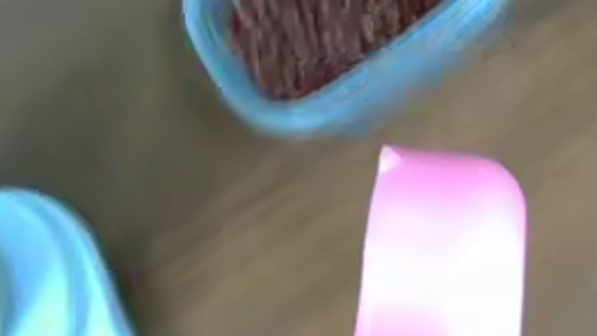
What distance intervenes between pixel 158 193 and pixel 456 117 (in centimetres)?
18.0

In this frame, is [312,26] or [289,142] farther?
[289,142]

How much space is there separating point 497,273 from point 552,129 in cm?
27.3

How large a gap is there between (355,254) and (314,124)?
0.084 metres

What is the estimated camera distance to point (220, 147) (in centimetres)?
43.5

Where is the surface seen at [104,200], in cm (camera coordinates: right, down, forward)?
(-11.6, 1.9, 45.9)

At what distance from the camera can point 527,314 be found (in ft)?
1.130

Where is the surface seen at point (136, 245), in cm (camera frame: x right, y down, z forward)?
(-9.3, 4.5, 44.1)

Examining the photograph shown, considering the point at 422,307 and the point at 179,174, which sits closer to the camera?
the point at 422,307

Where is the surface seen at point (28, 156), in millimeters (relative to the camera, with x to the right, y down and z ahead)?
(-172, -7, 492)

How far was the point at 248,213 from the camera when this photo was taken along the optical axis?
41.7cm

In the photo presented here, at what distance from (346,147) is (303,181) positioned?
3.0 centimetres

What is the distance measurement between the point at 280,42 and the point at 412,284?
0.285m

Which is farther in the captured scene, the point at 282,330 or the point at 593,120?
the point at 282,330

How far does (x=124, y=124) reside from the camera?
1.536ft

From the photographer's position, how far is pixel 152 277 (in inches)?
16.98

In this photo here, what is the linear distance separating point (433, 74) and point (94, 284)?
0.712ft

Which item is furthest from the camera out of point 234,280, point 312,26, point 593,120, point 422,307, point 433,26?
point 234,280

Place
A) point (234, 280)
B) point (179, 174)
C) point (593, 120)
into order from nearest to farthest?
point (593, 120) → point (234, 280) → point (179, 174)

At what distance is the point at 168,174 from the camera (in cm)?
44.5

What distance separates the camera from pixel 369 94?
1.089 ft

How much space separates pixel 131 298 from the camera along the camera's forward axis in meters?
0.433

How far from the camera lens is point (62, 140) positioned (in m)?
0.484
